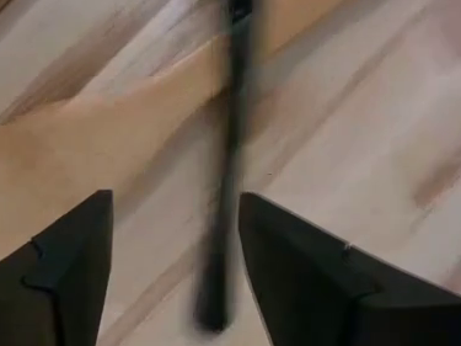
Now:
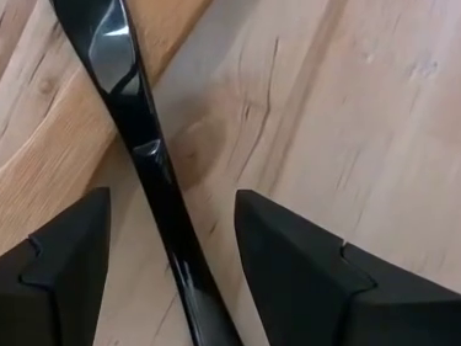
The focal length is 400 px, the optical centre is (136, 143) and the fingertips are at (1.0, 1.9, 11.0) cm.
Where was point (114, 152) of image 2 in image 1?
[208, 105]
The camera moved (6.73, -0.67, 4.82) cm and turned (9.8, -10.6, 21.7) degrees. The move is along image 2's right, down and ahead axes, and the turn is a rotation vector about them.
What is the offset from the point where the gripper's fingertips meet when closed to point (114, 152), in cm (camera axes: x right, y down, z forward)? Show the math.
Same point in image 1: (208, 105)
Lens distortion: small
With the camera's turn undone = (208, 105) rotated by (-9.8, 10.6, -21.7) degrees = (278, 133)
Parallax in x = 278 - 114 = 164 px
Pixels from centre = 278 - 136 = 142 px
Depth = (focal length * move right - pixels from centre * move ahead) / parallax = (400 * 6.73 - 142 * 4.82) / 164 = (2692 - 684.44) / 164 = 2007.56 / 164 = 12.2 cm
Right of the camera = (x - centre x) * depth / focal length = (114 - 136) * 12.2 / 400 = -0.7 cm
Down from the camera = (y - centre y) * depth / focal length = (152 - 143) * 12.2 / 400 = 0.3 cm
Offset = (right, down, depth) - fingertips = (-0.7, 0.3, 12.2) - (1.0, 1.9, 11.0) = (-1.7, -1.6, 1.2) cm
Between the fingers? no
